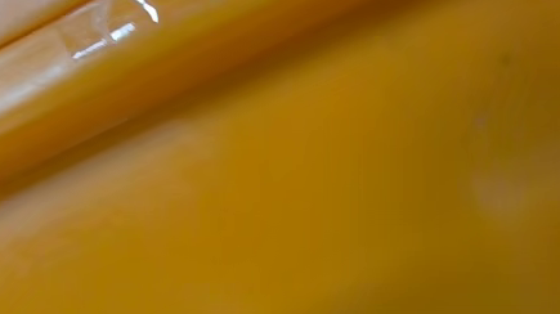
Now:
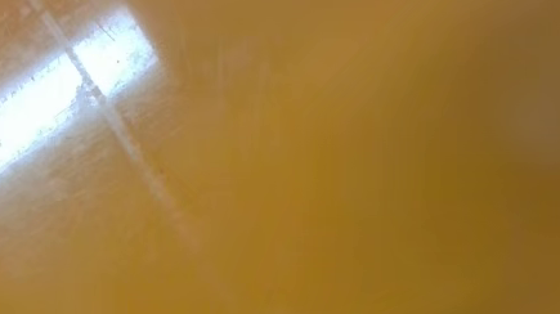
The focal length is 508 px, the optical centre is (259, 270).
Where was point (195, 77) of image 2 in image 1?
[313, 260]
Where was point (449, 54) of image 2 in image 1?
[434, 262]
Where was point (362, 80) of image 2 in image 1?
[392, 269]
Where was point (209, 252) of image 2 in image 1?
out of view
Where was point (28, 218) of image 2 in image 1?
out of view
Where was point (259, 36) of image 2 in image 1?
[347, 245]
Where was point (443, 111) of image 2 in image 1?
[427, 286]
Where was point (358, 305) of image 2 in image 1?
out of view
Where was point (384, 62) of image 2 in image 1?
[403, 262]
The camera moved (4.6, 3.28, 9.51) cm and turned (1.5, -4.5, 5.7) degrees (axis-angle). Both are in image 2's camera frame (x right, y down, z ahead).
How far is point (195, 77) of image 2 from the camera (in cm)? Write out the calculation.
In image 1: (313, 260)
Lens distortion: small
Without the rotation = (313, 260) rotated by (-1.5, 4.5, -5.7) degrees = (353, 266)
Disparity in y = 266 - 77 = 189 px
Pixels from centre = 266 - 270 = -4 px
Depth = (focal length · move down - pixels from centre · move ahead) / disparity = (508 · 3.28 - (-4) · 9.51) / 189 = (1666.24 - (-38.04)) / 189 = 1704.28 / 189 = 9.0 cm
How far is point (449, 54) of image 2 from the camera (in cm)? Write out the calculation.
In image 1: (434, 262)
Lens distortion: small
Without the rotation = (434, 262) rotated by (-1.5, 4.5, -5.7) degrees = (479, 255)
Disparity in y = 255 - 54 = 201 px
Pixels from centre = 255 - 270 = -15 px
Depth = (focal length · move down - pixels from centre · move ahead) / disparity = (508 · 3.28 - (-15) · 9.51) / 201 = (1666.24 - (-142.65)) / 201 = 1808.89 / 201 = 9.0 cm
